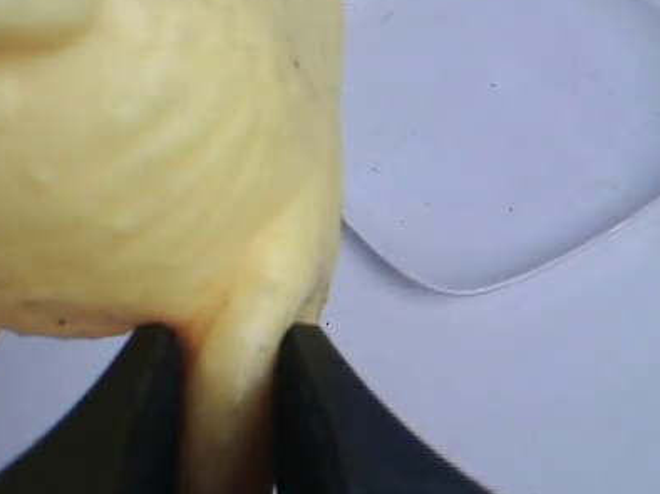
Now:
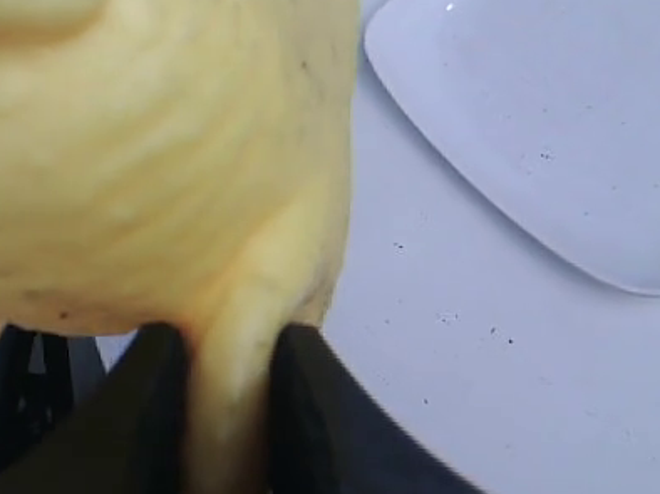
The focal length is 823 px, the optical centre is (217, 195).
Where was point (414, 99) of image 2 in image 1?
hidden
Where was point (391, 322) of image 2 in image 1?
hidden
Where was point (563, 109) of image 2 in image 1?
[400, 132]
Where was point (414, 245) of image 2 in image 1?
hidden
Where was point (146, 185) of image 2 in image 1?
moved
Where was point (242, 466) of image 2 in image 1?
moved
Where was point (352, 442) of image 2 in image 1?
on the gripper
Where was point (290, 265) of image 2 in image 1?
moved
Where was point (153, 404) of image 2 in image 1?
on the gripper
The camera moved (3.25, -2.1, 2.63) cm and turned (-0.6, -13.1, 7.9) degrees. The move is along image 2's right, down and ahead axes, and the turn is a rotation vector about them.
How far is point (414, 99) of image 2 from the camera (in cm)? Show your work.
In image 1: hidden, so can't triangulate
Depth ≈ 46.8 cm
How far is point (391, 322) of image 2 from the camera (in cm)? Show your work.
In image 1: hidden, so can't triangulate
Depth ≈ 42.1 cm
